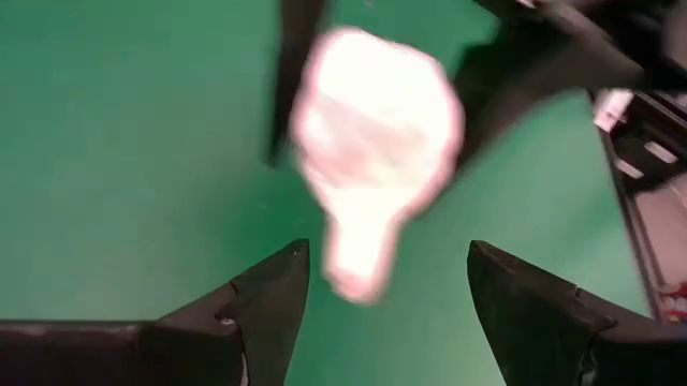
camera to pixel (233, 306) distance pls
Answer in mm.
Approximately 66 mm.
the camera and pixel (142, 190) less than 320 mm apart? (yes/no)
Yes.
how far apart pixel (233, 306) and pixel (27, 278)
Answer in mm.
Approximately 113 mm.
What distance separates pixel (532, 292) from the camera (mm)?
Approximately 69 mm.
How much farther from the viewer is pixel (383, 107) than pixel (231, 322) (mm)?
Approximately 40 mm.
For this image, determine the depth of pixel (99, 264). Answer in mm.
Approximately 137 mm.
